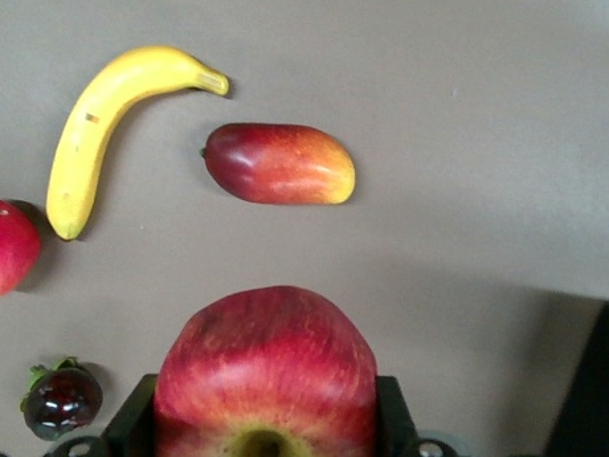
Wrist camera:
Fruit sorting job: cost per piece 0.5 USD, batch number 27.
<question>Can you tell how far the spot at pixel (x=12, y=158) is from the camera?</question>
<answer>around 439 millimeters</answer>
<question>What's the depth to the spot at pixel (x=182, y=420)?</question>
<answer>around 136 millimeters</answer>
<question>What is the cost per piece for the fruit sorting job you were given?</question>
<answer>0.5 USD per piece</answer>
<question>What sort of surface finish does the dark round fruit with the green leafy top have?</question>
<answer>It has a smooth, glossy surface with bright reflections on it.</answer>
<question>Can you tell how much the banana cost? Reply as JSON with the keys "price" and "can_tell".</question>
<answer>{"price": null, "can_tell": false}</answer>
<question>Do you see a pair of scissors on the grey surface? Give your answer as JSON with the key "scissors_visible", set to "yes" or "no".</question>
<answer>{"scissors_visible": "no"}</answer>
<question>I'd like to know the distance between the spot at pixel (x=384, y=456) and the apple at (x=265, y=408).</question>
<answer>around 33 millimeters</answer>
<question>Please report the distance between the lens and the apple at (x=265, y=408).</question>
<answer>around 134 millimeters</answer>
